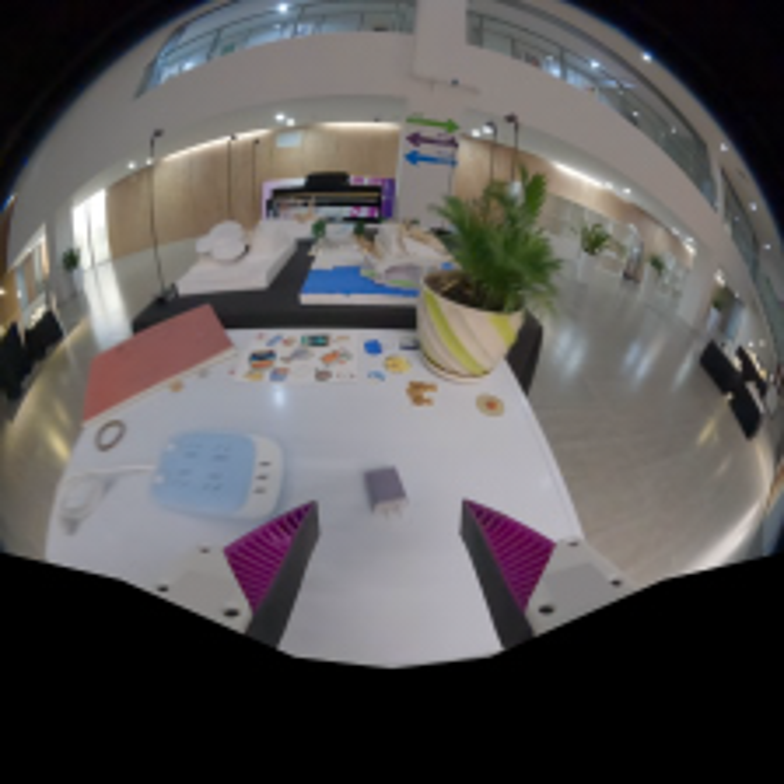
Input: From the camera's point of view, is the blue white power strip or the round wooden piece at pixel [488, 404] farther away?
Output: the round wooden piece
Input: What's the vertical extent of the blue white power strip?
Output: around 3.8cm
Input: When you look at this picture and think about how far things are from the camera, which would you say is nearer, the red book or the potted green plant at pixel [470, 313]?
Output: the potted green plant
